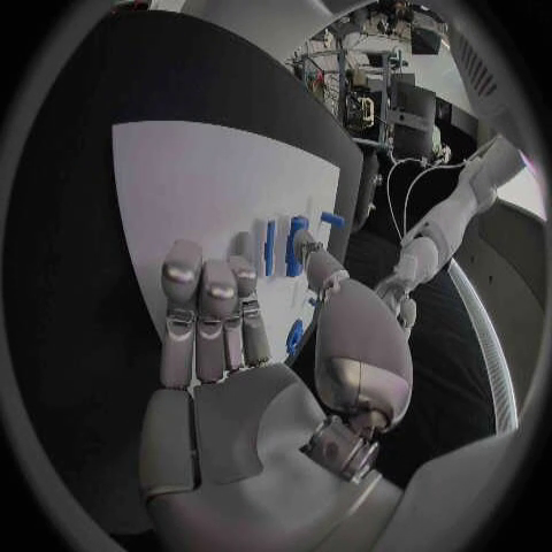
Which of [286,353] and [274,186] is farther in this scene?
[286,353]

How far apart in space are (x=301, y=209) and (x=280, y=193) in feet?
0.186

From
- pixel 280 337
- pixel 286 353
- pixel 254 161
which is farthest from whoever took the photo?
pixel 286 353

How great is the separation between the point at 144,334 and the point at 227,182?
0.112 metres

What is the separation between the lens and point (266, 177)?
135mm

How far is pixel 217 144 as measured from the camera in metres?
0.089

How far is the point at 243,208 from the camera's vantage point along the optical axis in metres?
0.127

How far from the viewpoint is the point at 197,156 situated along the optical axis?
8.2 centimetres

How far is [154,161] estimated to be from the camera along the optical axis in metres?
0.063

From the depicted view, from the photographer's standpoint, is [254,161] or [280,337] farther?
[280,337]

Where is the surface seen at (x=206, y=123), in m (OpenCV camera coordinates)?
(-0.043, -0.080, 0.078)

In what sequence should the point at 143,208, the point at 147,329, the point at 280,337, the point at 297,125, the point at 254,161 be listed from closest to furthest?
the point at 143,208 → the point at 147,329 → the point at 254,161 → the point at 297,125 → the point at 280,337

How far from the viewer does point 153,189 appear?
0.224 feet

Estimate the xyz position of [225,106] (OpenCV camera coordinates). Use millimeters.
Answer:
(-32, -97, 82)

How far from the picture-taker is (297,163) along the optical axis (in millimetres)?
164

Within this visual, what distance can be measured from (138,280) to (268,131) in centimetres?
14.3

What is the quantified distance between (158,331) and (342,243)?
60.8cm

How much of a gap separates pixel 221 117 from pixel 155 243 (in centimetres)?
8.1

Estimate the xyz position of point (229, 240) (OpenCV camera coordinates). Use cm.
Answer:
(-3.6, -2.3, 12.7)

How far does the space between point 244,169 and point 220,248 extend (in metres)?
0.056

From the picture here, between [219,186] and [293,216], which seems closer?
[219,186]

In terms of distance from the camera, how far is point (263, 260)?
6.76 inches

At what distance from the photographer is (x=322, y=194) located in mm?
247
